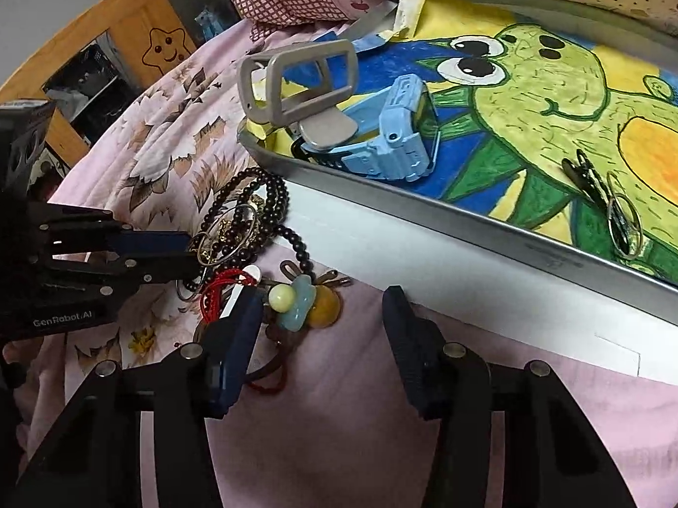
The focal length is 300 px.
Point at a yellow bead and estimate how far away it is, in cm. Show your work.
Pixel: (325, 309)
Edges: (319, 327), (331, 289)
Size in pixels = sqrt((331 - 319)^2 + (327 - 289)^2) = 40 px
True size: about 1.6 cm
Distance from the camera = focal length * true size / size in pixels = 300 * 1.6 / 40 = 12.0 cm
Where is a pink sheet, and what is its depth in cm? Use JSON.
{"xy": [341, 440], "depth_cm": 8.8}
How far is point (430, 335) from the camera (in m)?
0.083
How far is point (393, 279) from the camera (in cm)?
12.3
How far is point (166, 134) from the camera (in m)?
0.270
